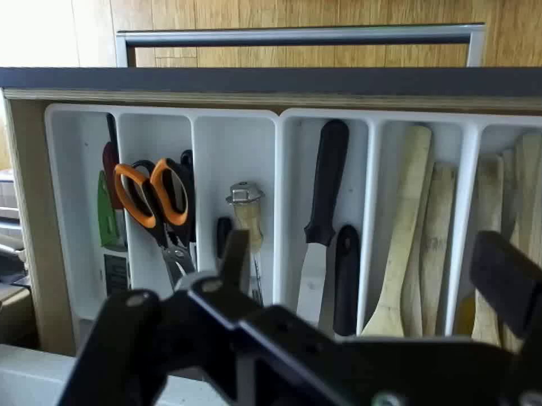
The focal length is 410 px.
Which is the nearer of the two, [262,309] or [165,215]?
[262,309]

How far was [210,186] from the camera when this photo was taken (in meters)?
0.478

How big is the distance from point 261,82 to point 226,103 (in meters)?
0.063

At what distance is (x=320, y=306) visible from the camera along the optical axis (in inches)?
18.67

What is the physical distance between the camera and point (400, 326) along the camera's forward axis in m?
0.431

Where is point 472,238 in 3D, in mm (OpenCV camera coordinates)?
(208, 37, 423)

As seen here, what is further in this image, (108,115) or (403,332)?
(108,115)

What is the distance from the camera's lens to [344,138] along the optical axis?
0.426m

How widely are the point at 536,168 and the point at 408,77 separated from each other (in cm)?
15.8

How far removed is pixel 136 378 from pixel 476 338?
0.422 meters

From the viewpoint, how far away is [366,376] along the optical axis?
0.245ft

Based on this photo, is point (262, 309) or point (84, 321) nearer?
point (262, 309)

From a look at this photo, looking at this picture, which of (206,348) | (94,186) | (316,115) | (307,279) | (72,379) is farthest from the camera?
(94,186)

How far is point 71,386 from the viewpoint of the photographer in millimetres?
83

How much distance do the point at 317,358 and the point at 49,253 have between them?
523 mm

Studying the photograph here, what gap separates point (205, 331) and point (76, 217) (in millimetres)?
488

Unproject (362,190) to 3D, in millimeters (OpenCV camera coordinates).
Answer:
(99, -14, 444)

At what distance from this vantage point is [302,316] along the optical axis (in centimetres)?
48.0

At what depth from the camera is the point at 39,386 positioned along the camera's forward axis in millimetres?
447

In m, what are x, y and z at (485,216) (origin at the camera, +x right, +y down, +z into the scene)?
(0.215, 0.013, 0.411)

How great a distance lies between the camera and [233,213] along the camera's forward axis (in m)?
0.493

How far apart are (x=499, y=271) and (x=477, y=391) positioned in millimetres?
70

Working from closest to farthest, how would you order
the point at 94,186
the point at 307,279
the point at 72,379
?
the point at 72,379
the point at 307,279
the point at 94,186
